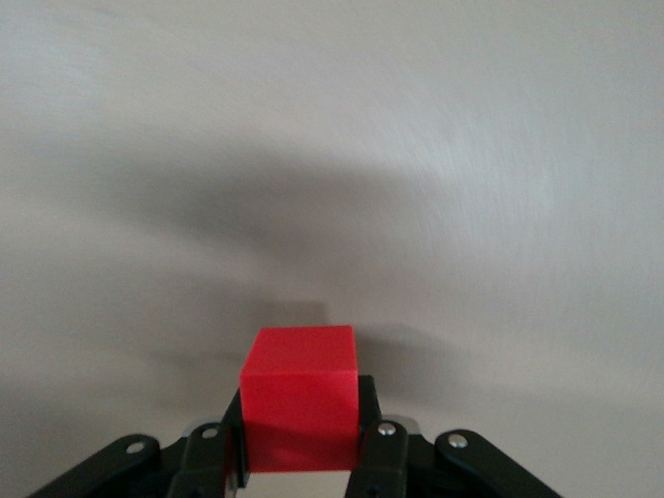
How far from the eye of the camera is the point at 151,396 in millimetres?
191

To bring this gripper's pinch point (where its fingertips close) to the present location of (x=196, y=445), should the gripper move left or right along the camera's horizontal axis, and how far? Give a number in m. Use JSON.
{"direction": "left", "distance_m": 0.027}

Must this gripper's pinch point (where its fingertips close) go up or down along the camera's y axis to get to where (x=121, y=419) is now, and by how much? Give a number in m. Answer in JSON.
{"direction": "down", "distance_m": 0.023}

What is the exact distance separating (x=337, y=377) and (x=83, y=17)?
0.176m

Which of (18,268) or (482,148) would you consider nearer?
(482,148)

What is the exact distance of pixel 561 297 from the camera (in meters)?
0.168

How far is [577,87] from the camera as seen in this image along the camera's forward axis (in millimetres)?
154

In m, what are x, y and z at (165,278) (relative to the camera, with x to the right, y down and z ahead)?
(-0.076, 0.013, 0.181)

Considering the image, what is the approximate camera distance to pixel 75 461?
200 millimetres

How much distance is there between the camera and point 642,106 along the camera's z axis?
0.503ft

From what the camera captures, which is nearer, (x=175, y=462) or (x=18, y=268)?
(x=175, y=462)

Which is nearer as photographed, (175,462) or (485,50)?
(175,462)

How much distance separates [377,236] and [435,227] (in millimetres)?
24

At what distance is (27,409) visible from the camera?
0.647 feet

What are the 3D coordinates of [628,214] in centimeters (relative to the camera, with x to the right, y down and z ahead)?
(11.8, -1.5, 16.0)

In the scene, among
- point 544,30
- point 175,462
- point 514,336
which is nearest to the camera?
point 175,462

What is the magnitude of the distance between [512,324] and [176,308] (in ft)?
0.487

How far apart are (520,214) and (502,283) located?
0.030 m

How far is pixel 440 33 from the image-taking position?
15.5cm

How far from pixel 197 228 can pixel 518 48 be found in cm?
14.9

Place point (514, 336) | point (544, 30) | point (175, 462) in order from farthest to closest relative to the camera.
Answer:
point (514, 336)
point (544, 30)
point (175, 462)

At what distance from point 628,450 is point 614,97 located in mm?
152

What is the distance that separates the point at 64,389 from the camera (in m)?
0.194

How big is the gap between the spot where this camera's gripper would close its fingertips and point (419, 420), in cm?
5.6

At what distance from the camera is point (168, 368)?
188mm

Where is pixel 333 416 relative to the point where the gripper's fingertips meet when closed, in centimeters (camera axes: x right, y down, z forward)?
(1.0, -1.0, -4.4)

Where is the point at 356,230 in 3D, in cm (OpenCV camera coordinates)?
(0.9, -0.8, 17.0)
